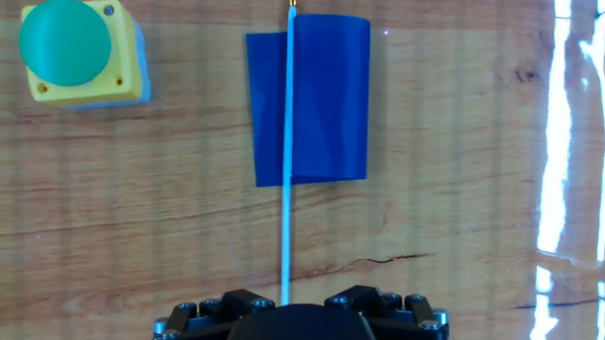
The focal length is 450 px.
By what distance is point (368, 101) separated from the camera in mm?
420

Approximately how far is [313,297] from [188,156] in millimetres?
175

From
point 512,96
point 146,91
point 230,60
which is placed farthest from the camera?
point 512,96

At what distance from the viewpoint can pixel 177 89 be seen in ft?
1.32

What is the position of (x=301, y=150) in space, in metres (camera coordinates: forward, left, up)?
(0.408, 0.001, 0.018)

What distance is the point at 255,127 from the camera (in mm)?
408

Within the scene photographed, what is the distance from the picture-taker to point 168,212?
40.5 centimetres

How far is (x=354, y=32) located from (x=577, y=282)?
334mm

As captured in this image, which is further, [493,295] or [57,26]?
[493,295]

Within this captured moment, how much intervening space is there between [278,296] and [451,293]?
16.8 centimetres

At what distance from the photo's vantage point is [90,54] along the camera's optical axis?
1.032 feet

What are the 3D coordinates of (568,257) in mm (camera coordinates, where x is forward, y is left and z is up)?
(448, -267, -88)

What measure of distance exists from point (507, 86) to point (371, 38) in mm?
140

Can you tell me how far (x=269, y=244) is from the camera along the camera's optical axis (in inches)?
16.38

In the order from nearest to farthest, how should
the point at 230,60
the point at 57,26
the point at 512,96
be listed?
the point at 57,26 → the point at 230,60 → the point at 512,96

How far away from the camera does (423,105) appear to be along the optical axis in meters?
0.43

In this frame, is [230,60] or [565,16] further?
[565,16]

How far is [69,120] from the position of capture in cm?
39.4

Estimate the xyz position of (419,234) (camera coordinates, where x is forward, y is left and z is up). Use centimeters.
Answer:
(43.1, -11.3, -6.3)

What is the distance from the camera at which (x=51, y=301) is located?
0.40 meters

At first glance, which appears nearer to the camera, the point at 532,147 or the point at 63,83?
the point at 63,83

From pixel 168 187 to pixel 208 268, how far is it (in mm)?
83

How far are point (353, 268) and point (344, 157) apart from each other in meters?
0.11
